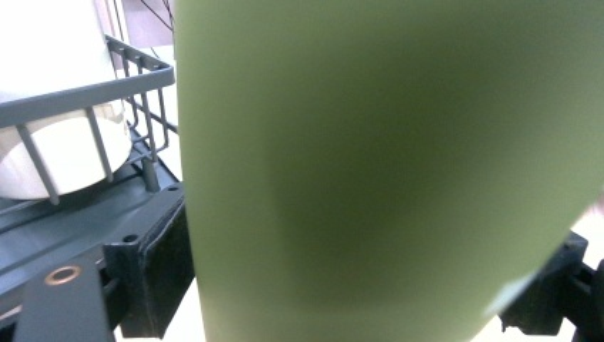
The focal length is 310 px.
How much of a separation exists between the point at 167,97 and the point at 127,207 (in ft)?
0.702

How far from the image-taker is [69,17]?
0.131 m

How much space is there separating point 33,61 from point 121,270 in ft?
0.381

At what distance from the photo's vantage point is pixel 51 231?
17.5cm

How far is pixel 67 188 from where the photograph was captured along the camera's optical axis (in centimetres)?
15.9

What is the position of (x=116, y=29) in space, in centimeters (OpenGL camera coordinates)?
(-85.9, 65.6, -141.6)

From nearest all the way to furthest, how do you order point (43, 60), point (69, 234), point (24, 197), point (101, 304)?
point (101, 304) → point (43, 60) → point (24, 197) → point (69, 234)

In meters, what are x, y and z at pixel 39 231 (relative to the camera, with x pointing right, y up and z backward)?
(-0.148, -0.034, -0.173)

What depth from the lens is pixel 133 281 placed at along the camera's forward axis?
6.5cm

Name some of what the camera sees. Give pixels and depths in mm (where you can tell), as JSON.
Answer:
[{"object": "bottle", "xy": [385, 164]}, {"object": "basket", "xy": [86, 100], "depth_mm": 142}]

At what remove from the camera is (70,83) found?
140mm

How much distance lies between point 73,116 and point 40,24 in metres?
0.040

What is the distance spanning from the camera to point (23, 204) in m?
0.154

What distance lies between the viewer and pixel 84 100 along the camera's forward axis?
0.142 m

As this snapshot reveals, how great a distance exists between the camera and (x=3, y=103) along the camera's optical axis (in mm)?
122

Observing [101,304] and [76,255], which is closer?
[101,304]

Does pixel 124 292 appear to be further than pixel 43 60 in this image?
No

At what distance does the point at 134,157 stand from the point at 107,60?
0.061 meters
